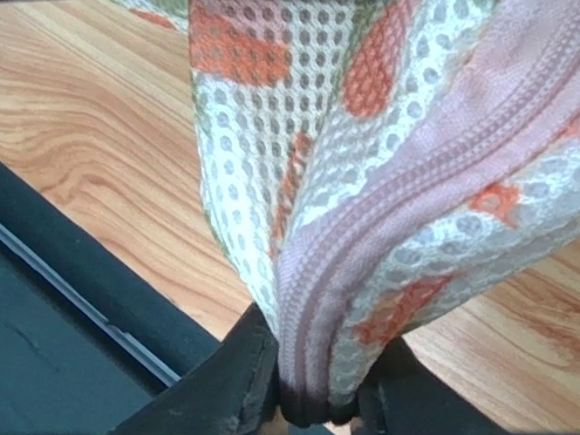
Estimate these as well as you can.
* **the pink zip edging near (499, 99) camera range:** 90 millimetres
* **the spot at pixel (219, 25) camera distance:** 133 millimetres
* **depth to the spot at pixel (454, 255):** 94 millimetres
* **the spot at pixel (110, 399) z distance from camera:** 256 millimetres
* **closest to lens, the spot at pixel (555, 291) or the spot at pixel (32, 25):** The spot at pixel (555, 291)
